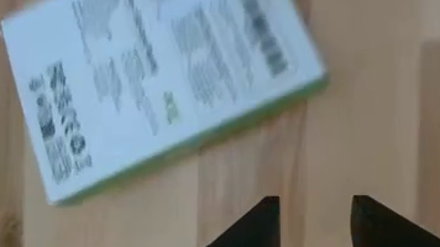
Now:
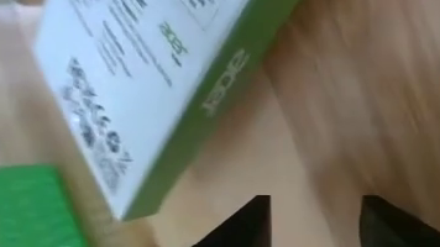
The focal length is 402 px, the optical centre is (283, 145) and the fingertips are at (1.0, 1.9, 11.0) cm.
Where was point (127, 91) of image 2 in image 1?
[111, 120]
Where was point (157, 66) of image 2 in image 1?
[148, 116]
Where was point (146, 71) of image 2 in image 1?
[136, 114]
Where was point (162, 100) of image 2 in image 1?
[142, 140]
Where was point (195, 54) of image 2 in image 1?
[186, 125]
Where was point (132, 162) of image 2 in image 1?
[91, 168]
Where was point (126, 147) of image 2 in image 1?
[91, 155]
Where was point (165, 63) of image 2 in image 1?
[157, 118]
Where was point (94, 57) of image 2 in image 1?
[86, 78]
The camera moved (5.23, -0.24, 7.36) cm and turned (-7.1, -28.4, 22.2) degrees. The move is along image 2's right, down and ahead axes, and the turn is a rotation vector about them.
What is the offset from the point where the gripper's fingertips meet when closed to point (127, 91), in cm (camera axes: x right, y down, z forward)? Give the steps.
Same point in image 1: (111, 120)
Lens distortion: small
With the camera's turn undone = (111, 120) rotated by (7.1, 28.4, -22.2) degrees = (309, 99)
Shift in x = 309 - 127 = 182 px
Pixels from centre = 309 - 283 = 26 px
Depth = (focal length × move right - pixels from centre × move ahead) / shift = (402 × 5.23 - 26 × 7.36) / 182 = (2102.46 - 191.36) / 182 = 1911.1 / 182 = 10.5 cm
Right of the camera = (x - centre x) × depth / focal length = (127 - 283) × 10.5 / 402 = -4.1 cm
Down from the camera = (y - centre y) × depth / focal length = (91 - 145) × 10.5 / 402 = -1.4 cm
From the fingertips = (right, down, depth) - fingertips = (-4.1, -1.4, 10.5) - (1.0, 1.9, 11.0) = (-5.1, -3.3, -0.5) cm
Between the fingers? no
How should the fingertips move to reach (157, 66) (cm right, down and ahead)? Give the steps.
Same point in image 1: (148, 116)
Lens distortion: small
With the camera's turn undone = (148, 116) rotated by (7.1, 28.4, -22.2) degrees = (337, 82)
Shift in x = 337 - 157 = 180 px
Pixels from centre = 337 - 283 = 54 px
Depth = (focal length × move right - pixels from centre × move ahead) / shift = (402 × 5.23 - 54 × 7.36) / 180 = (2102.46 - 397.44) / 180 = 1705.02 / 180 = 9.5 cm
Right of the camera = (x - centre x) × depth / focal length = (157 - 283) × 9.5 / 402 = -3.0 cm
Down from the camera = (y - centre y) × depth / focal length = (66 - 145) × 9.5 / 402 = -1.9 cm
From the fingertips = (right, down, depth) - fingertips = (-3.0, -1.9, 9.5) - (1.0, 1.9, 11.0) = (-4.0, -3.8, -1.5) cm
Between the fingers? no
